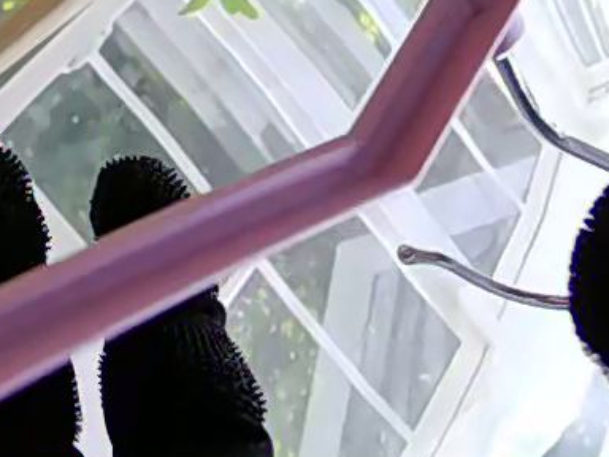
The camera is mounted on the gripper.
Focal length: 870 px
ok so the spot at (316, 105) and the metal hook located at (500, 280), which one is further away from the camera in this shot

The metal hook located at (500, 280).

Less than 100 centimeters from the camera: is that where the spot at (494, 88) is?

Yep.

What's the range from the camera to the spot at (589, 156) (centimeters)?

85.1 centimeters.

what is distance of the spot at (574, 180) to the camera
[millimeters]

825 millimeters.

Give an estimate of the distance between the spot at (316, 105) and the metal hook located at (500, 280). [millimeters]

209 millimeters.

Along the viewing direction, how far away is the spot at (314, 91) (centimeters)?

61.6 centimeters.

